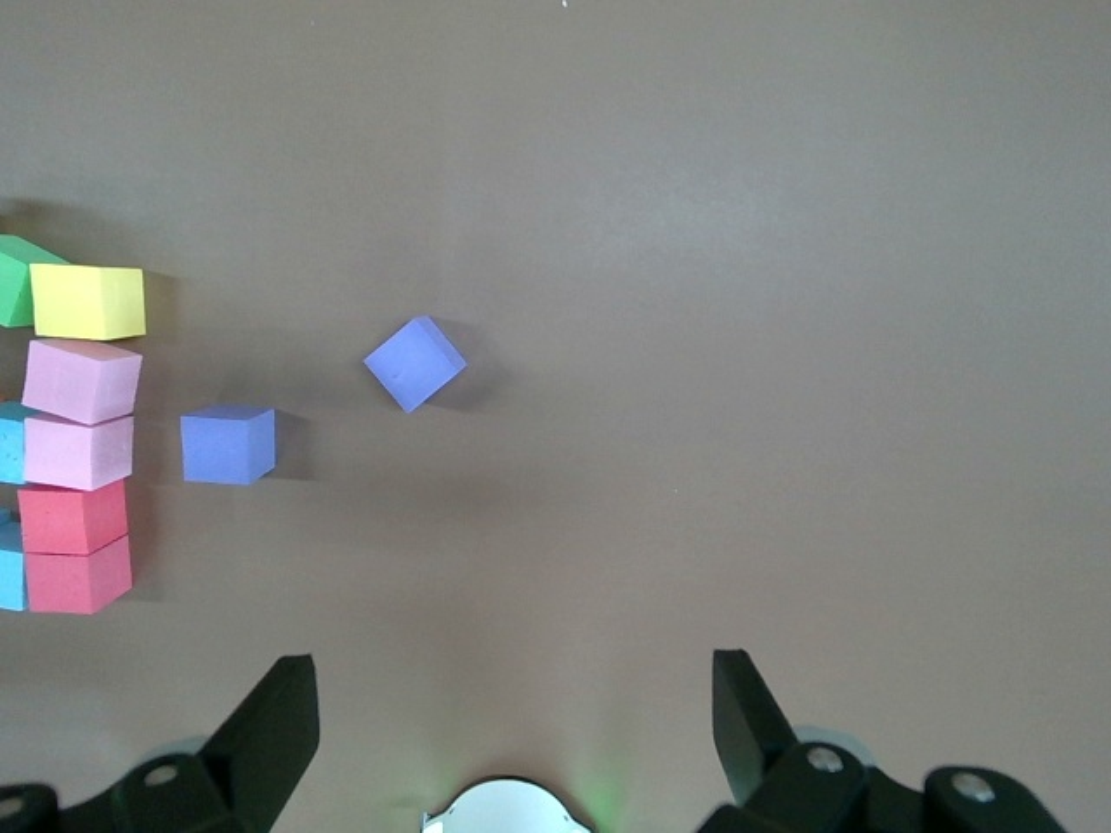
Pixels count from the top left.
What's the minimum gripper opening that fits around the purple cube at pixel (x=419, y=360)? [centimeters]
6.6 cm
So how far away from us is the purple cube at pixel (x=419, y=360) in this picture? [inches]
22.8 in from the camera.
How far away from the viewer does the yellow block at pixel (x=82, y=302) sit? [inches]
About 22.6 in from the camera.
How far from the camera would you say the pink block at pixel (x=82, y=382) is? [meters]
Somewhere near 0.590 m.
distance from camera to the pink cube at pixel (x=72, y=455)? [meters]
The depth is 0.603 m.
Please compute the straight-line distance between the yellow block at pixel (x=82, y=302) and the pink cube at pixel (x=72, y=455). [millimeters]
Around 140 mm.
